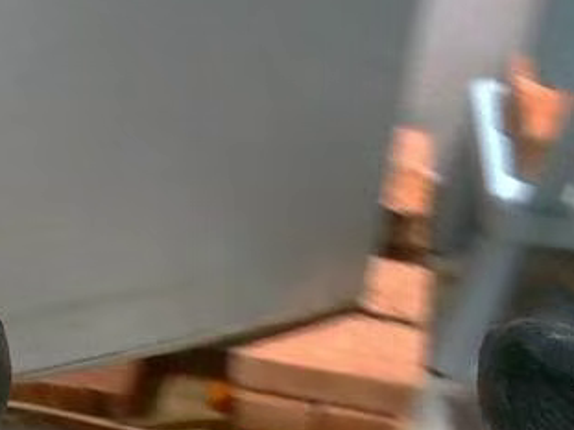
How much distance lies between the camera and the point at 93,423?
35.48 inches

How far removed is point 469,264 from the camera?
3.117 ft

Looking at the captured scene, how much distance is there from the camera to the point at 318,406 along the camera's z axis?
0.842 meters

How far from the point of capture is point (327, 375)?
820 mm

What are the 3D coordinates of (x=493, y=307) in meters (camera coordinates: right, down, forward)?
(0.250, 0.116, 0.943)

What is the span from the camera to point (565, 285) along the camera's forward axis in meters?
0.918

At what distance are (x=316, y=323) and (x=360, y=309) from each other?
0.187ft

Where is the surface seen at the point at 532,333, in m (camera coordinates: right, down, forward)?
(0.029, 0.015, 0.093)

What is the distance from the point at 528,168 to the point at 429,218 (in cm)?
17.2

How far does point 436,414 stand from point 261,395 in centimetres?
26.5

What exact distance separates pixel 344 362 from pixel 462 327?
206 mm

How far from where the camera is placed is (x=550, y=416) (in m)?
0.083

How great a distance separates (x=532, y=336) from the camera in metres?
0.092

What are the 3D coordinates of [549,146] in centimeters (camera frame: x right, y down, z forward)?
(27.0, -6.8, 83.3)

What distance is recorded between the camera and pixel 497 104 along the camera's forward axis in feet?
3.272

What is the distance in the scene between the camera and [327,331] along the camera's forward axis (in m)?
0.857
